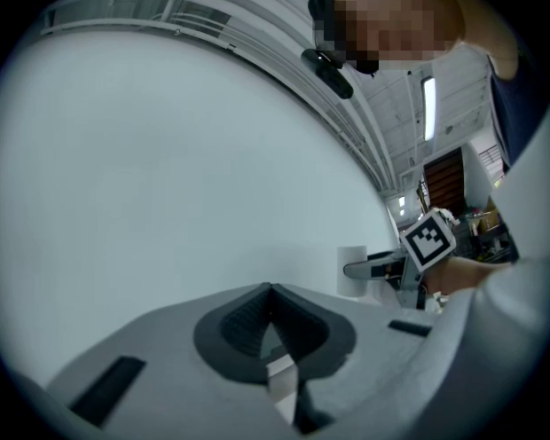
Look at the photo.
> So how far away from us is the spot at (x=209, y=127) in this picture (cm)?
28.7
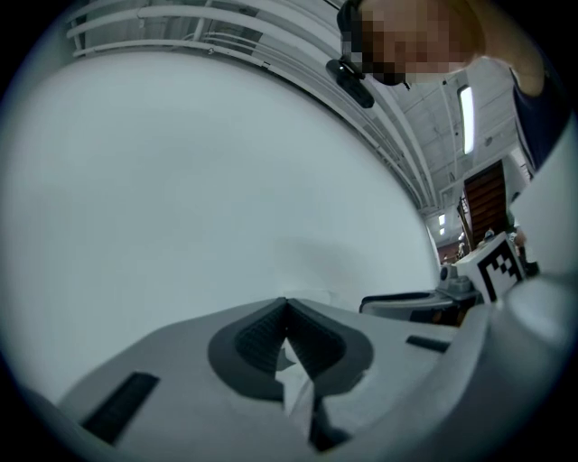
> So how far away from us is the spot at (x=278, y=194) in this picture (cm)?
29.7
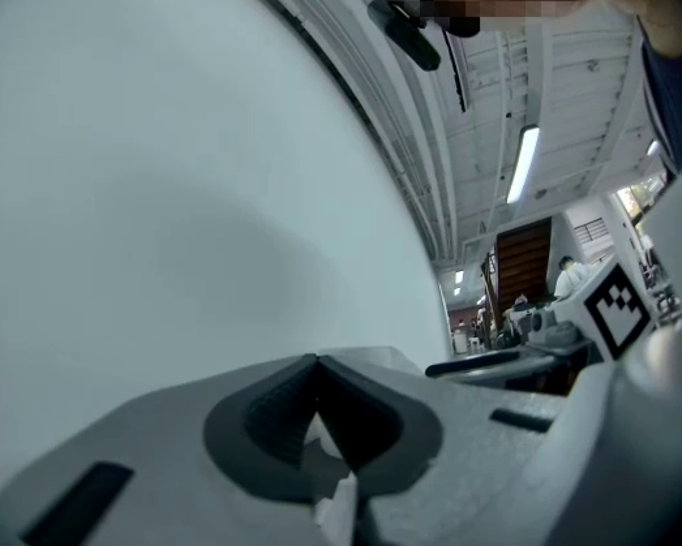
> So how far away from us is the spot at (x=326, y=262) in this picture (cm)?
27.7
